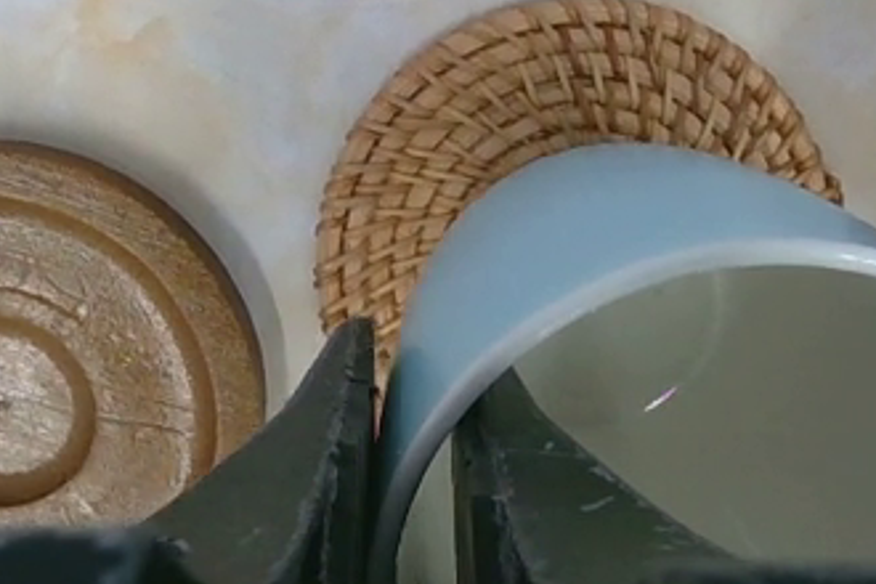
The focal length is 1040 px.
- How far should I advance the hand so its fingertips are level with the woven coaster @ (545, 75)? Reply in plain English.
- Measured along the approach axis, the fingertips are short of the woven coaster @ (545, 75) by 7.0 cm.
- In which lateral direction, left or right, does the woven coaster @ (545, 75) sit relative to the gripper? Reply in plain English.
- Relative to my fingers, the woven coaster @ (545, 75) is on my right.
